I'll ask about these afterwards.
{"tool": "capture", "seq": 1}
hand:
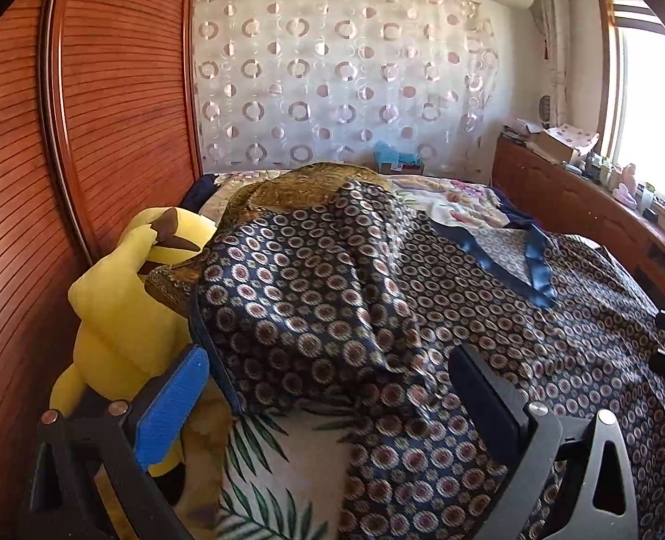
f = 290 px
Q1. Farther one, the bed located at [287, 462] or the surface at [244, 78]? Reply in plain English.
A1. Farther: the surface at [244, 78]

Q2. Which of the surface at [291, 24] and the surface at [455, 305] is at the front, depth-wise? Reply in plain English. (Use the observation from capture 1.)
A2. The surface at [455, 305], I think.

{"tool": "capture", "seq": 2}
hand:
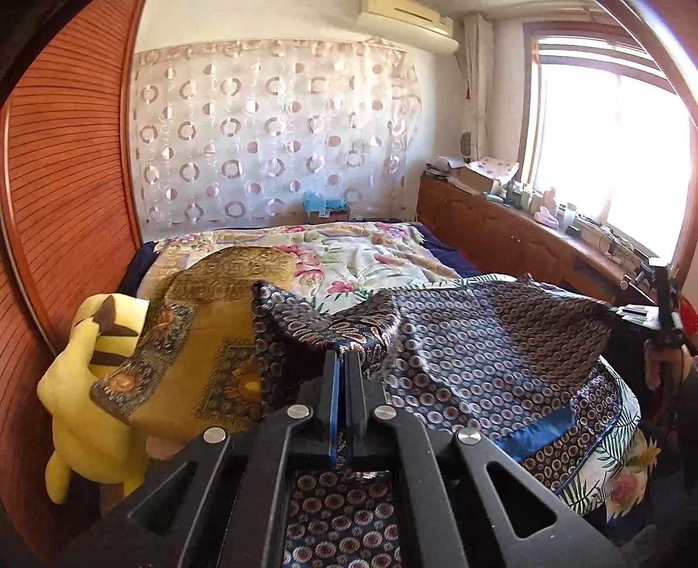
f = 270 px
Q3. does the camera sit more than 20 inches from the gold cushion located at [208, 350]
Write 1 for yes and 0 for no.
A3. 0

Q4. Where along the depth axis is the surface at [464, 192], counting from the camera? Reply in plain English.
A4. 65.2 inches or so.

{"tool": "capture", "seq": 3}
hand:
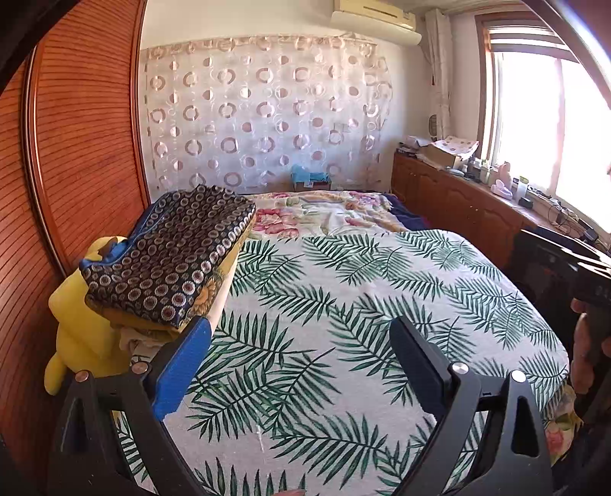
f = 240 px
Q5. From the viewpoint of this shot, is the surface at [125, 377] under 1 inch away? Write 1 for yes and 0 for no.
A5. 0

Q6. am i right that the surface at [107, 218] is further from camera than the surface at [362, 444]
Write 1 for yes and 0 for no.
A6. 1

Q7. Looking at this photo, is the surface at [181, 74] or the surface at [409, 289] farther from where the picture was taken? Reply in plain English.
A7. The surface at [181, 74] is deeper.

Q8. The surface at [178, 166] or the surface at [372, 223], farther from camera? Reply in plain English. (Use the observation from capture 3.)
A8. The surface at [178, 166] is the more distant one.

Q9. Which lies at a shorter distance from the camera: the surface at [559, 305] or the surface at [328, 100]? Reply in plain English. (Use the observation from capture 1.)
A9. It looks like the surface at [559, 305] is nearer.

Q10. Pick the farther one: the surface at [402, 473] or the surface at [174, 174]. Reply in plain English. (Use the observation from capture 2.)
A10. The surface at [174, 174] is farther.

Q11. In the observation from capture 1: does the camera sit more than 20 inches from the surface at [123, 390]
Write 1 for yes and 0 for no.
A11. 0

